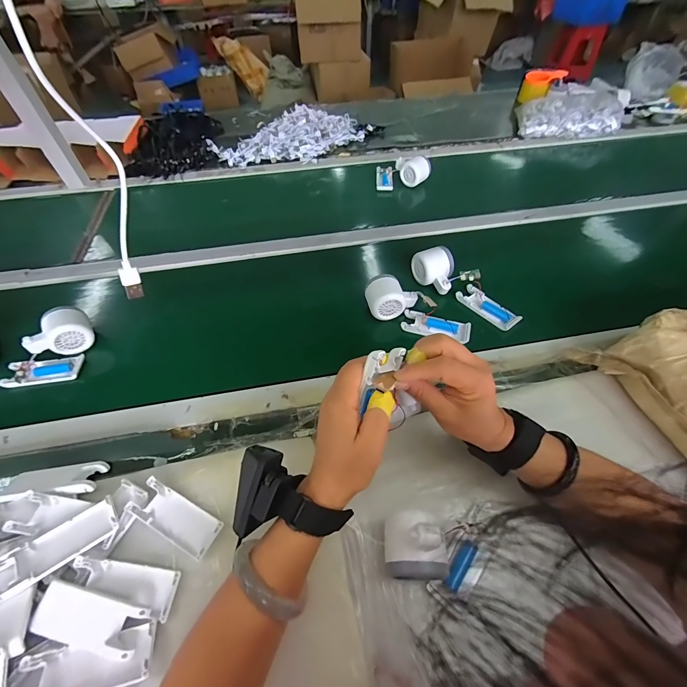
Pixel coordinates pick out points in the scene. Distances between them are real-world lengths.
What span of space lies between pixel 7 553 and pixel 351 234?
666mm

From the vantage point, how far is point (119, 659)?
284 millimetres

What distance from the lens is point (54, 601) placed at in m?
0.305

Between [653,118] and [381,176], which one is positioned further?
[653,118]

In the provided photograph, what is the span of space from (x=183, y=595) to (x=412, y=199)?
2.812 ft

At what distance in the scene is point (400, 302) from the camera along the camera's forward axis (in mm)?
522

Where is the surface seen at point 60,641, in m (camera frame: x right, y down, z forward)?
(-0.249, 0.263, 0.291)

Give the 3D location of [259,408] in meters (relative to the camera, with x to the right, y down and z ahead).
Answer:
(-0.115, 0.088, 0.451)

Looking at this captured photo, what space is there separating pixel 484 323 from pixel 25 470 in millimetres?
652

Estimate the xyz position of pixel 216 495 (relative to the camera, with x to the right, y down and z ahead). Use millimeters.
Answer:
(-143, 170, 371)

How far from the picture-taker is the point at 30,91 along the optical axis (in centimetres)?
67.4

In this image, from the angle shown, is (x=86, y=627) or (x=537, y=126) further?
(x=537, y=126)

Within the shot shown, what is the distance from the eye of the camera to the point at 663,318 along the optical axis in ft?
1.324

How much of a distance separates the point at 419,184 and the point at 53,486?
34.19 inches

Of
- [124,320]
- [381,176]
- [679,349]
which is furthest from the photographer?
[381,176]

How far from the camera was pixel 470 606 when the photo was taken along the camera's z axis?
0.317m

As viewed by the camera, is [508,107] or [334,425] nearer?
[334,425]

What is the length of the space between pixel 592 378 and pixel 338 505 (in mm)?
392

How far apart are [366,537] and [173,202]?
0.841m

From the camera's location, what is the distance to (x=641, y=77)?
3.479 ft

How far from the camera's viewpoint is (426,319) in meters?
0.534

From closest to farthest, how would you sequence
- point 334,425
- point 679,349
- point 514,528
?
point 334,425 < point 514,528 < point 679,349

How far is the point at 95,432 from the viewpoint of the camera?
0.422 m
